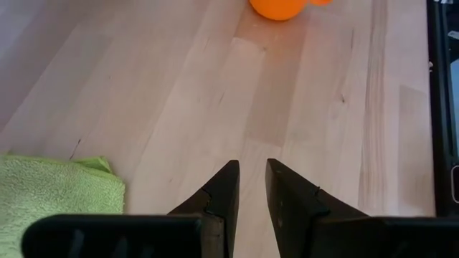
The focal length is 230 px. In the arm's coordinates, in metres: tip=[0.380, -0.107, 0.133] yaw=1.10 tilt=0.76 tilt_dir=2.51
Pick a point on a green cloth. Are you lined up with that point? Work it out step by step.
Green cloth: pixel (50, 190)
Spot straight below the gripper: (222, 203)
Gap right in the image ≈ -0.146 m
Gap up in the image ≈ 0.005 m
Image right, in the arm's axes = (cos(yaw), sin(yaw)) = (cos(1.10), sin(1.10)) = (0.454, 0.891)
Image up, in the arm's axes = (-sin(yaw), cos(yaw)) = (-0.891, 0.454)
Move = gap right * image right + gap up * image up = -0.146 * (0.454, 0.891) + 0.005 * (-0.891, 0.454) = (-0.071, -0.128) m
Goal = tip + move = (0.380, -0.107) + (-0.071, -0.128) = (0.309, -0.235) m
Length of the move = sqrt((-0.071)^2 + (-0.128)^2) = 0.146 m
Lined up (within 0.02 m)? 0.146 >= 0.02, so no
